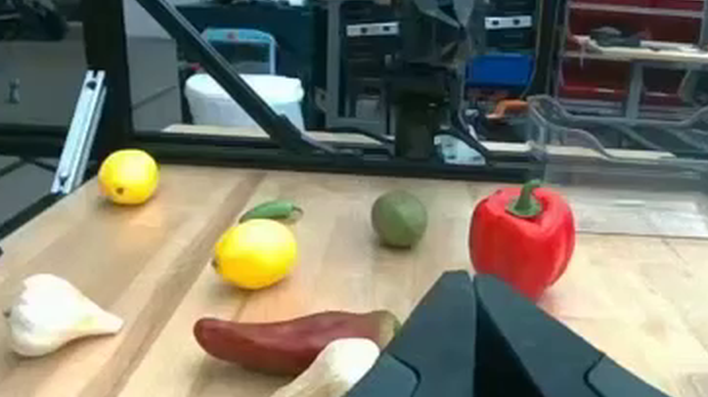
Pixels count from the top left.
[request] How far do I shift left or right to line up with the lemon at [257, 249] in inches?
[reply] 5 in to the left
[request] How far does the hand have to reach forward to get level with the red pepper at [521, 239] in inches?
[reply] 13 in
[request] Does reaching the red pepper at [521, 239] mean moving the hand left or right?
[reply] Right
[request] What forward advance puts the fingertips level with the lemon at [257, 249] in inches?
[reply] 13 in
